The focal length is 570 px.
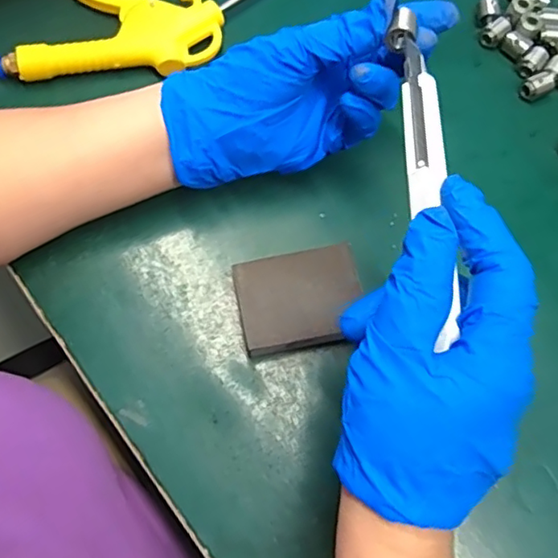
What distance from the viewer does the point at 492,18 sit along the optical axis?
0.39m

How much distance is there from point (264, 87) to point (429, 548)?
21.9 centimetres

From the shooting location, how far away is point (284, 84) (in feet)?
0.94

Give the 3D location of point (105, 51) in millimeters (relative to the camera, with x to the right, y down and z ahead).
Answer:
(-115, -151, 366)

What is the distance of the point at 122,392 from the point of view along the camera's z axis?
1.043 ft

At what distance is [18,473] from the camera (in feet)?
0.80

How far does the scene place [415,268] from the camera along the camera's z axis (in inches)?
8.41

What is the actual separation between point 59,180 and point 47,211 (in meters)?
0.02

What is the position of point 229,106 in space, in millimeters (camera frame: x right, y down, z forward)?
(-26, -92, 295)

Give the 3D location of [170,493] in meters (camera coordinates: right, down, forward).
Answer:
(-0.057, 0.110, 0.305)

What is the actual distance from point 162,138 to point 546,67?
0.877 feet

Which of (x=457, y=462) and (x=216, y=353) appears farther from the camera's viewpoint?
(x=216, y=353)

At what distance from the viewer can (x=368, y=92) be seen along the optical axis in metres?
0.28

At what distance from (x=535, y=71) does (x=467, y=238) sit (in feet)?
0.75

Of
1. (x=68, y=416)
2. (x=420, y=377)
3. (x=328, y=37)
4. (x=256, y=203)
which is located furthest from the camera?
(x=256, y=203)

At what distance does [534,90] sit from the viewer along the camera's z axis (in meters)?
0.38

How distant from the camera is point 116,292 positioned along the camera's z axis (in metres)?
0.33

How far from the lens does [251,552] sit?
29.7 centimetres

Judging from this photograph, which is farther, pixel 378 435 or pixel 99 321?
pixel 99 321

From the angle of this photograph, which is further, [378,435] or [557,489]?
[557,489]

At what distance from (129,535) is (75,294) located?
5.22 inches

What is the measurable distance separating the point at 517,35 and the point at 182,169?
25.7 centimetres

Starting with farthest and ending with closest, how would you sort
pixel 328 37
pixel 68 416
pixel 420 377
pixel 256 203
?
pixel 256 203, pixel 68 416, pixel 328 37, pixel 420 377
